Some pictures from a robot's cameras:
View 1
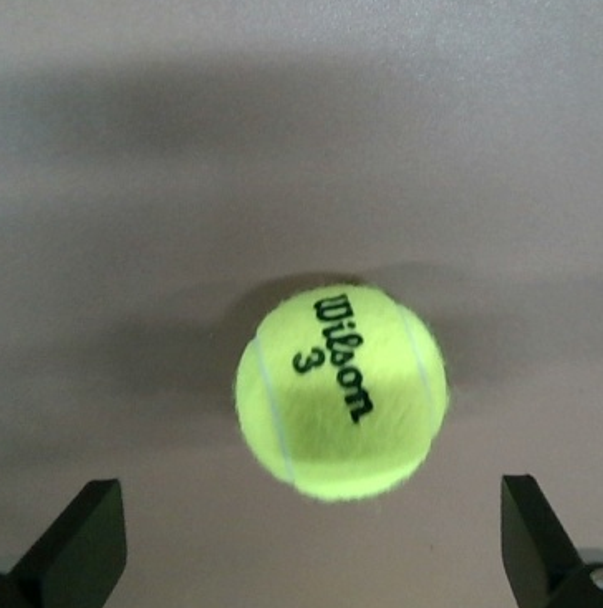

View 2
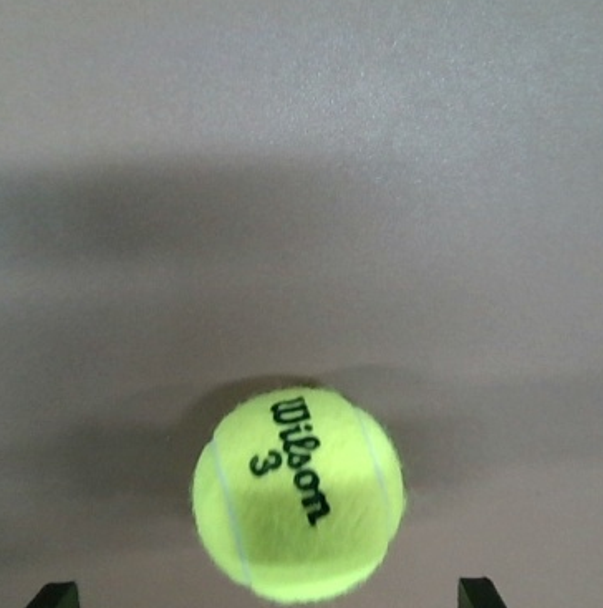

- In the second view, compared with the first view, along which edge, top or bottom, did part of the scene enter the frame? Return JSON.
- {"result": "top"}
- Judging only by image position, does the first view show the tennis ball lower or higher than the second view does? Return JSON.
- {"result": "higher"}
